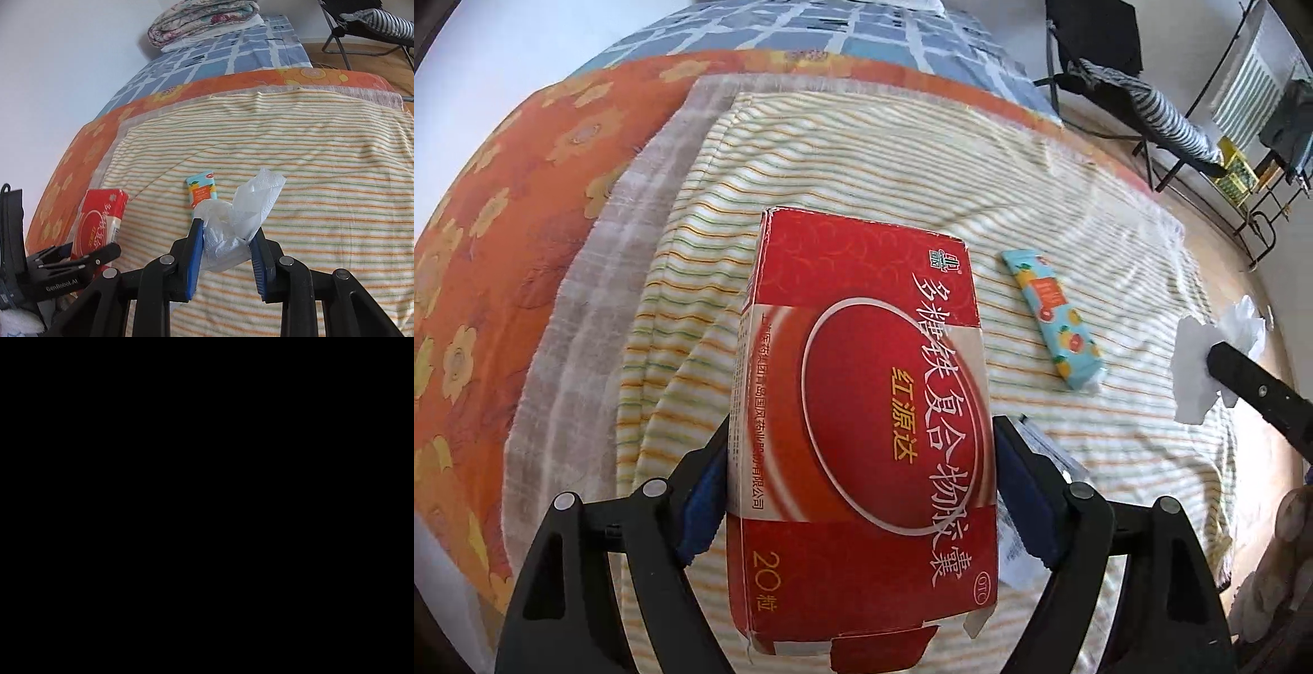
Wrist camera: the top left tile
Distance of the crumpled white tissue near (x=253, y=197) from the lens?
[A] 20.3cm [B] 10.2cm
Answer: [B] 10.2cm
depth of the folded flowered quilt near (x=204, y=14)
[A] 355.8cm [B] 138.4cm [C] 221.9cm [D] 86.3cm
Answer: [D] 86.3cm
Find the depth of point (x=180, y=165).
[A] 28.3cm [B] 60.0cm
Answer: [A] 28.3cm
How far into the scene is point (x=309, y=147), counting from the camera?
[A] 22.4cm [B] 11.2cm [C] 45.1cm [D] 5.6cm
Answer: [A] 22.4cm
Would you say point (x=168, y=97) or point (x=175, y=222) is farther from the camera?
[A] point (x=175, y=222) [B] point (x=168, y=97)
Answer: [B] point (x=168, y=97)
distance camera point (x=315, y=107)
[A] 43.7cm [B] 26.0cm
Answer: [B] 26.0cm
